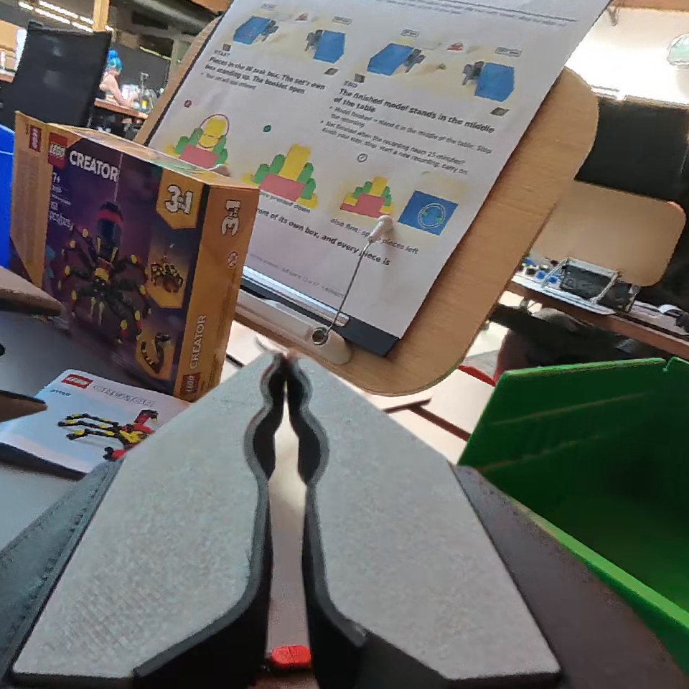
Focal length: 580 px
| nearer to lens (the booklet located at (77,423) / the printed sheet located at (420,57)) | The booklet. |
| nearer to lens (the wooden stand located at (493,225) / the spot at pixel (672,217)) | The wooden stand located at (493,225). |
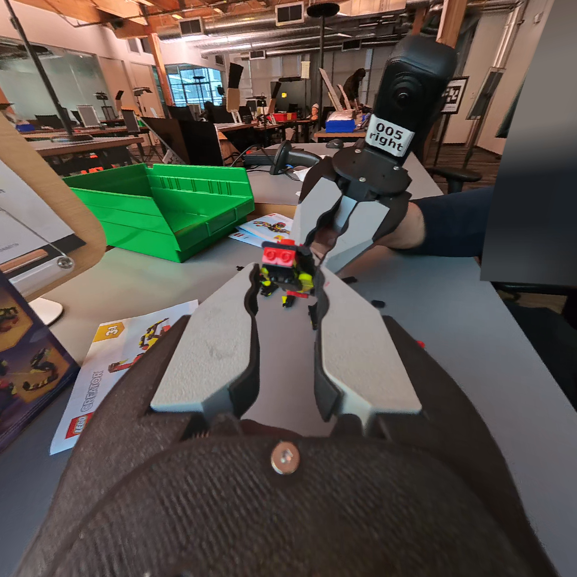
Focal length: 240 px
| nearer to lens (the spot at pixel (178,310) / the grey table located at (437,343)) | The grey table located at (437,343). |
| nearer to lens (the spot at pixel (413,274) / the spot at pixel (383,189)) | The spot at pixel (383,189). |
